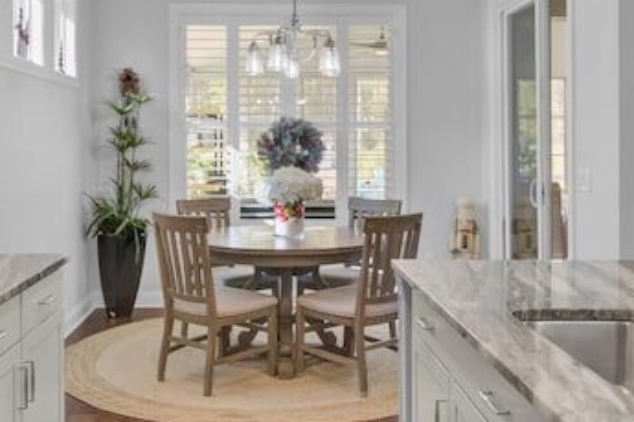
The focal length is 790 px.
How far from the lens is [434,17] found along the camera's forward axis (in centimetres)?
632

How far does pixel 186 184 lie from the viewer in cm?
625

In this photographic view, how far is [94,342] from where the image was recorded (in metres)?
5.13

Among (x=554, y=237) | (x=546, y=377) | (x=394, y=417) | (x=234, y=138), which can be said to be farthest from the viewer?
(x=234, y=138)

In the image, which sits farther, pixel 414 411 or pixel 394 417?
pixel 394 417

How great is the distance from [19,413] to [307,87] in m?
4.34

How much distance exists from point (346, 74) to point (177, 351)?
2690 millimetres

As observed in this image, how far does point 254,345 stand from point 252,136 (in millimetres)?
2038

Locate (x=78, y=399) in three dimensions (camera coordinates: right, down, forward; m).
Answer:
(-1.23, 0.97, 4.06)

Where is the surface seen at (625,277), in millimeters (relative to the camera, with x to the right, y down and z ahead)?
(951, 205, 2478)

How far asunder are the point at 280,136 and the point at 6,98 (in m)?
1.57

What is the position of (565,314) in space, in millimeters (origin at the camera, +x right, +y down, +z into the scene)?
(620, 258, 2011)

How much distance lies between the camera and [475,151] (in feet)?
21.0

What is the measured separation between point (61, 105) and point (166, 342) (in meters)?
1.95

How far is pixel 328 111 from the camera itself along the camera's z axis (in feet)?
20.8

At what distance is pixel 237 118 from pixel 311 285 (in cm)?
199

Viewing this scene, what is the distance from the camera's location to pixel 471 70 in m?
6.37

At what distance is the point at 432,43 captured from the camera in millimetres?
6331

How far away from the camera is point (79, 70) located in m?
5.73

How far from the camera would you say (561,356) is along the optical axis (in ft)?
5.09

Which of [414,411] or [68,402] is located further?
[68,402]

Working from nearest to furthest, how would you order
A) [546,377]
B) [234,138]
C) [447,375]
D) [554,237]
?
[546,377] → [447,375] → [554,237] → [234,138]
